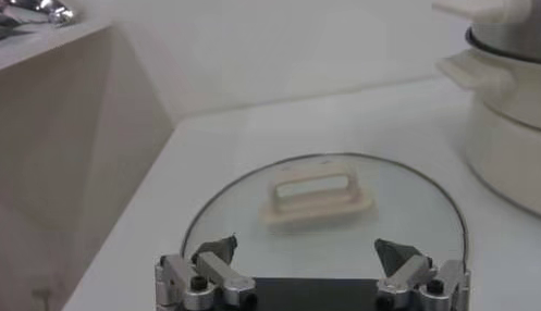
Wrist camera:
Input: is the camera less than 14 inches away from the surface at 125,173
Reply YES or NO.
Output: NO
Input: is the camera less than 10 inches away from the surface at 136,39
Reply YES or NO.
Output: NO
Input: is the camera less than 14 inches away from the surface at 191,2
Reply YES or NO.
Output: NO
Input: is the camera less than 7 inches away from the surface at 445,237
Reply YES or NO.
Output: NO
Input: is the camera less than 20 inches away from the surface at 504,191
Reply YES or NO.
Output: YES
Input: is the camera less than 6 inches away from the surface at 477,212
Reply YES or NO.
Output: NO
